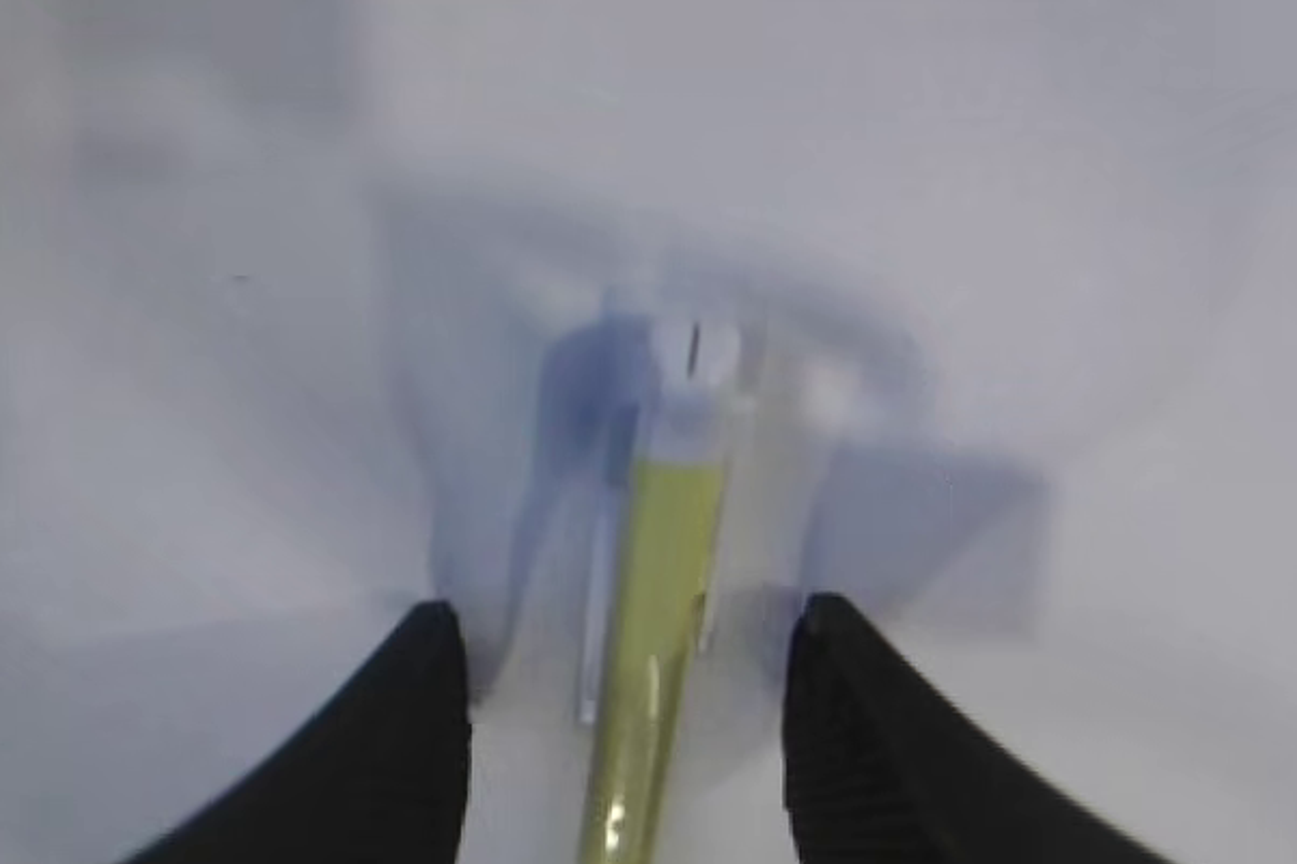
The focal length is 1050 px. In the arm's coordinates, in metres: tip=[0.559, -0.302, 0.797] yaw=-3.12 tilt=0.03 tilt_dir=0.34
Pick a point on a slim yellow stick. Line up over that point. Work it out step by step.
Slim yellow stick: at (658, 686)
Where the gripper would land: (619, 629)
Gap right in the image: about 0.004 m
Gap up in the image: about -0.002 m
Image right, in the arm's axes = (cos(yaw), sin(yaw)) = (cos(-3.12), sin(-3.12)) = (-1.000, -0.022)
Image up, in the arm's axes = (-sin(yaw), cos(yaw)) = (0.022, -1.000)
Move = gap right * image right + gap up * image up = 0.004 * (-1.000, -0.022) + (-0.002) * (0.022, -1.000) = (-0.004, 0.002) m
Target = tip + move = (0.559, -0.302) + (-0.004, 0.002) = (0.555, -0.300) m
Distance to move = sqrt((-0.004)^2 + 0.002^2) = 0.004 m
Already lined up (within 0.02 m)? 0.004 < 0.02, so yes
